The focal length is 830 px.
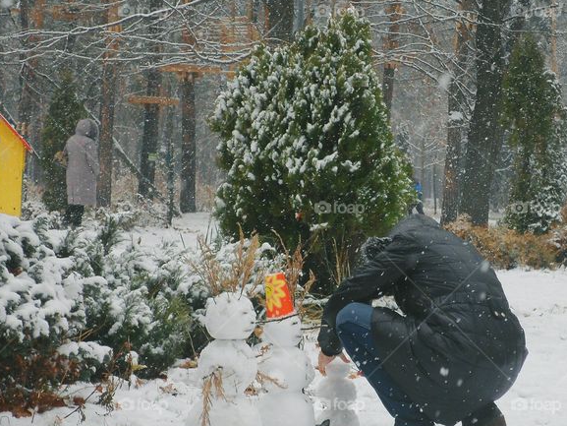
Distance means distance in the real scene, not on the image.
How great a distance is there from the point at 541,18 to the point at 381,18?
60.0 feet

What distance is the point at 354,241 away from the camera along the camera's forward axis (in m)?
8.16

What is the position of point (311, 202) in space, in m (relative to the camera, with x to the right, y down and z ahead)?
(0.26, -0.10, 7.73)

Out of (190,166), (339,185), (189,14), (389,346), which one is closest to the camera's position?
(389,346)

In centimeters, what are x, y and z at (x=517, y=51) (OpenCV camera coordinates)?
(570, -392, 2039)

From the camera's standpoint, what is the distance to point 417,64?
619 inches

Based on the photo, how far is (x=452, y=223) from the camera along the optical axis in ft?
47.4

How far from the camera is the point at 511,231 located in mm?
14883

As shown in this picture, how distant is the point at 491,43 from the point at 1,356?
11.2 meters

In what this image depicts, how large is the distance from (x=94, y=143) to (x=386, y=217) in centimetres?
844

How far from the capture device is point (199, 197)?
29.7 m

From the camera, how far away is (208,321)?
13.1ft

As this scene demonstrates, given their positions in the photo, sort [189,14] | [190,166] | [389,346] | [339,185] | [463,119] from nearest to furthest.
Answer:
[389,346] < [339,185] < [189,14] < [463,119] < [190,166]

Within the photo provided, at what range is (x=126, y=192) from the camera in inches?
972

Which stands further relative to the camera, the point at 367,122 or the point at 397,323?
the point at 367,122

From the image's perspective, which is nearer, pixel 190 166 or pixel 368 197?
pixel 368 197

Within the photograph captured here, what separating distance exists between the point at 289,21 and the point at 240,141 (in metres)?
3.22

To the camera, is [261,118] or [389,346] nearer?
[389,346]

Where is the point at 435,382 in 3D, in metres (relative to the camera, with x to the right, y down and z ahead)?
(0.74, 0.82, 3.98)

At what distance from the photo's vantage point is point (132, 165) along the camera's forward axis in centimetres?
2406

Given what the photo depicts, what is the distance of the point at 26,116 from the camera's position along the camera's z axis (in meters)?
25.1

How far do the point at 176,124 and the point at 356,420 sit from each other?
41.6 metres

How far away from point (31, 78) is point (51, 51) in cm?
1429
